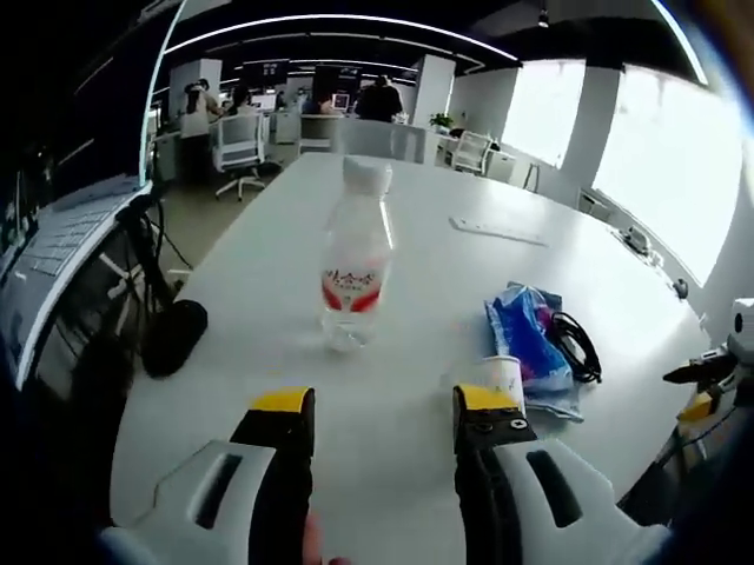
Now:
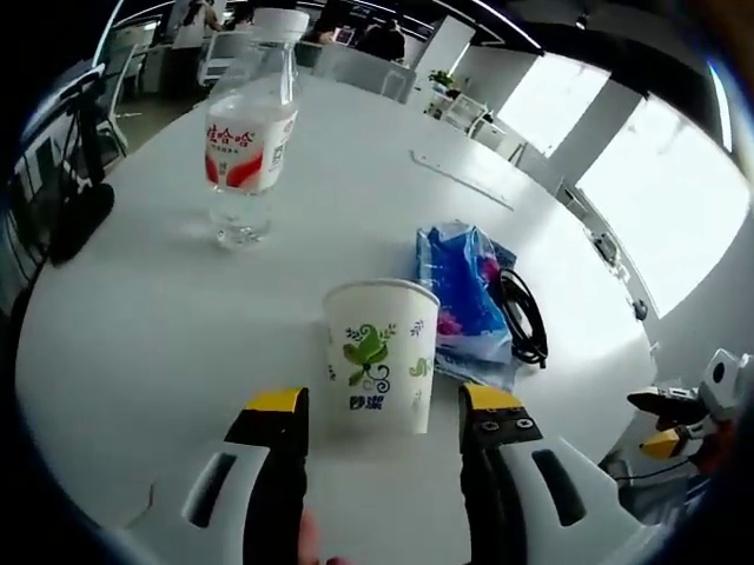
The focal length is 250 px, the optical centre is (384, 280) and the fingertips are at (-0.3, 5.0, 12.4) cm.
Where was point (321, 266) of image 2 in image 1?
[421, 352]
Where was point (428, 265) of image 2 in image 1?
[500, 330]
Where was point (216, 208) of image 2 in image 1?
[329, 323]
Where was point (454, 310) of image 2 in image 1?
[524, 358]
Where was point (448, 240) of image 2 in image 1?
[509, 304]
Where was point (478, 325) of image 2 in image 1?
[545, 367]
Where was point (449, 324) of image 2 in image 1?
[525, 372]
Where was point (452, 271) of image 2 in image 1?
[517, 327]
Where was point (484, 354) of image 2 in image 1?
[554, 387]
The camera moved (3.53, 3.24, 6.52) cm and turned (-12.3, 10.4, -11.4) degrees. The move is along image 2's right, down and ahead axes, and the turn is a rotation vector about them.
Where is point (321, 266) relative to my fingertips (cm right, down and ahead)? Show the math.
In image 1: (421, 352)
Lens distortion: too large to triangulate
Depth ~ 20.0 cm
Right of the camera ~ -5.2 cm
Down from the camera ~ -1.2 cm
From the fingertips = (right, down, depth) - fingertips = (-5.2, -1.2, 20.0) - (-0.3, 5.0, 12.4) = (-4.9, -6.2, 7.6) cm
Between the fingers? no
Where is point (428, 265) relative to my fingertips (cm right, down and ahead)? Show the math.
In image 1: (500, 330)
Lens distortion: too large to triangulate
Depth ~ 22.1 cm
Right of the camera = (x - centre x) * depth / focal length = (428 - 384) * 22.1 / 250 = 3.9 cm
Down from the camera = (y - centre y) * depth / focal length = (265 - 280) * 22.1 / 250 = -1.3 cm
From the fingertips = (right, down, depth) - fingertips = (3.9, -1.3, 22.1) - (-0.3, 5.0, 12.4) = (4.2, -6.3, 9.7) cm
Between the fingers? no
